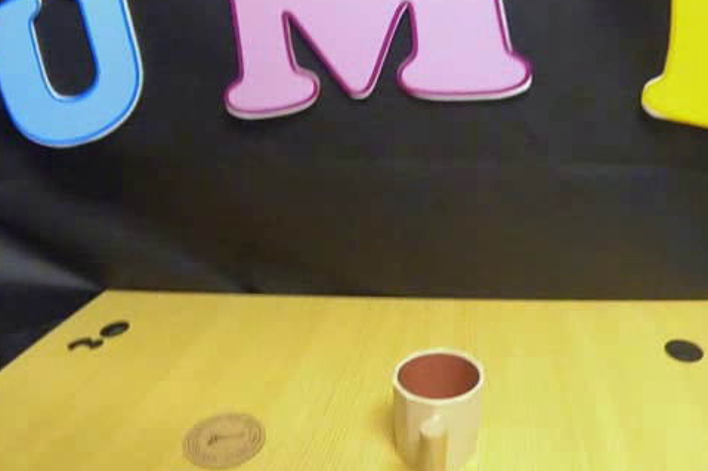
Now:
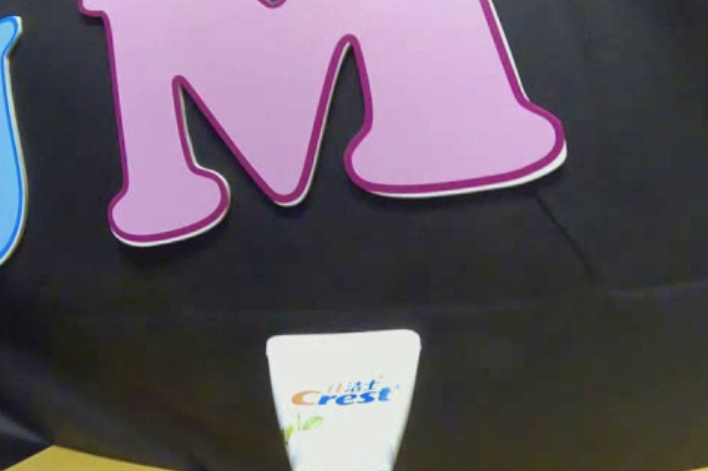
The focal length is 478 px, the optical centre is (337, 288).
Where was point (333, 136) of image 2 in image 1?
[391, 59]
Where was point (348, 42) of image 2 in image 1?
[406, 4]
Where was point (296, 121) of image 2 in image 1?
[368, 47]
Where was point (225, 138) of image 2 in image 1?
[319, 52]
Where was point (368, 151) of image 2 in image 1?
[413, 70]
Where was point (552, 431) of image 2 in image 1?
[511, 254]
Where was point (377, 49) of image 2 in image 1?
[424, 10]
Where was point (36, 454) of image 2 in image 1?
[92, 300]
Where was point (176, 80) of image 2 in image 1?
[284, 12]
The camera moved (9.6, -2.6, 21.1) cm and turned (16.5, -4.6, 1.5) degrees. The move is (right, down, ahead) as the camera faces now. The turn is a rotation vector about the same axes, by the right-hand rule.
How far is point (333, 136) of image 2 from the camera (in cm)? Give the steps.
In image 1: (391, 59)
Lens distortion: too large to triangulate
Depth by eye ≈ 31.4 cm
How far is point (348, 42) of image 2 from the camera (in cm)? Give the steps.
In image 1: (406, 4)
Lens distortion: too large to triangulate
Depth by eye ≈ 28.6 cm
